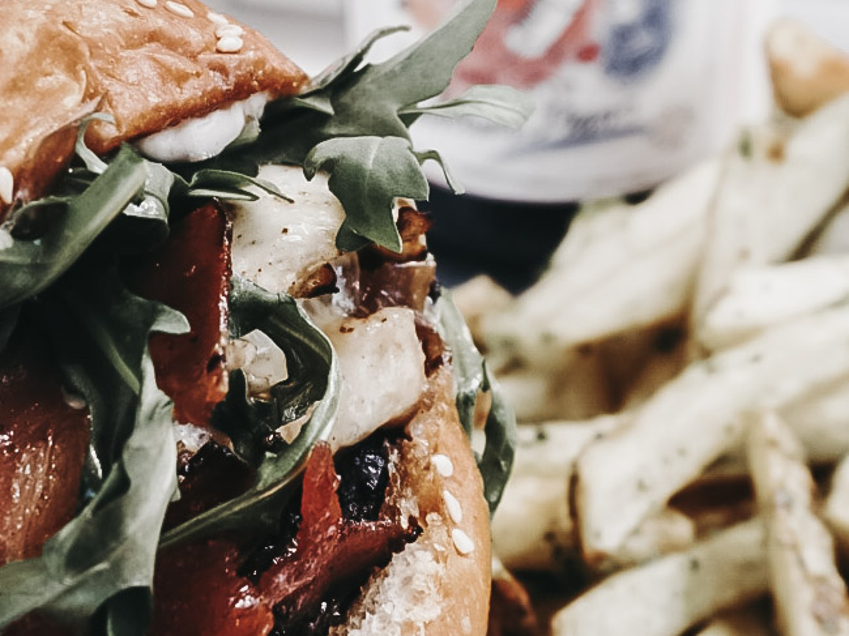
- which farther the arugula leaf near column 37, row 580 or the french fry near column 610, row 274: the french fry
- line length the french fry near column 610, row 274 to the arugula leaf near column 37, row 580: 0.134 metres
